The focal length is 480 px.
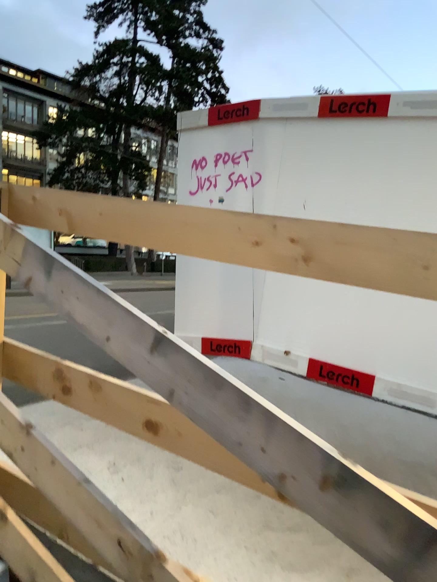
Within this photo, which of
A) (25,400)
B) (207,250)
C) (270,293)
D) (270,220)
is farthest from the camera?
(270,293)

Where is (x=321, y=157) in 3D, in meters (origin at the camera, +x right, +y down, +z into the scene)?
(0.77, -0.96, 3.62)

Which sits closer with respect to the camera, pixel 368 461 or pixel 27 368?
pixel 27 368

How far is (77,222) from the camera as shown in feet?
4.70

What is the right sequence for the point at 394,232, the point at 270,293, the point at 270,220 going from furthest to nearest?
1. the point at 270,293
2. the point at 270,220
3. the point at 394,232

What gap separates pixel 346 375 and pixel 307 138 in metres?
1.79

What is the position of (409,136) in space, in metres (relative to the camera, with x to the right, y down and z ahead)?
(1.29, -1.00, 3.25)

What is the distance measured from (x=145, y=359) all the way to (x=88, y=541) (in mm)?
506

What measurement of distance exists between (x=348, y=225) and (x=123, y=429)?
2.80ft

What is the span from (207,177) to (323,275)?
3277 mm

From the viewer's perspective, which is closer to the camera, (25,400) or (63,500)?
(63,500)

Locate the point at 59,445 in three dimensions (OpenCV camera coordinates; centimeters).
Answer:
(-65, 67, 200)

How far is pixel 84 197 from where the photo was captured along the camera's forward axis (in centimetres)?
140

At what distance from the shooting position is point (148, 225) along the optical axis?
1291mm

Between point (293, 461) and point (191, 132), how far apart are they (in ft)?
12.3

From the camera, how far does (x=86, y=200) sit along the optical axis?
4.58 ft

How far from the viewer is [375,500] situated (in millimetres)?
824

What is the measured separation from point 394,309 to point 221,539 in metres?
2.18

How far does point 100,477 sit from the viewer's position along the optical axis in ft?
6.18

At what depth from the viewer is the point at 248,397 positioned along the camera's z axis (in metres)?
0.95

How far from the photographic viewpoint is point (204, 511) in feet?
5.87

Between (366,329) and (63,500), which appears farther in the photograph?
(366,329)

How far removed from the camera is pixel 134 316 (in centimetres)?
109
